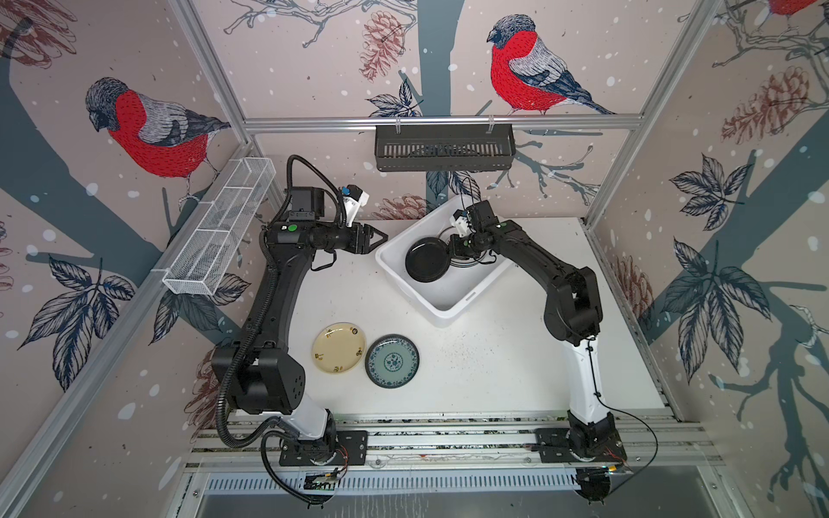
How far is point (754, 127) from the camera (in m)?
0.618
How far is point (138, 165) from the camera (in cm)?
63.5
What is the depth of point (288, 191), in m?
0.612
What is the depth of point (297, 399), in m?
0.483
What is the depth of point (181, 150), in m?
0.742
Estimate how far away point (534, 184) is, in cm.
115.1
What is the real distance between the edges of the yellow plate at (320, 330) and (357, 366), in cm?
15.8
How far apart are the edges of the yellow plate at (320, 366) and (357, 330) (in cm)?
13.7
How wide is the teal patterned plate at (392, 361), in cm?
14.6
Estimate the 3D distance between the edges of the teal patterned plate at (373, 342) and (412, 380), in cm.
15.4
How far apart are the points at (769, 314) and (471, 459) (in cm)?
67.5
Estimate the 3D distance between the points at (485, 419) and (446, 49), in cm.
97.6
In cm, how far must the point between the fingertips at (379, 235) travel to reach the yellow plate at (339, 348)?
37.0
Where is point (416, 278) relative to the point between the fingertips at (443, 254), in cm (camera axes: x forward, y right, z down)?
-1.0, -8.5, 7.5
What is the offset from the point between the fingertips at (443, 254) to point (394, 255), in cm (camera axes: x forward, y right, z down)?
1.5, -15.3, 0.4
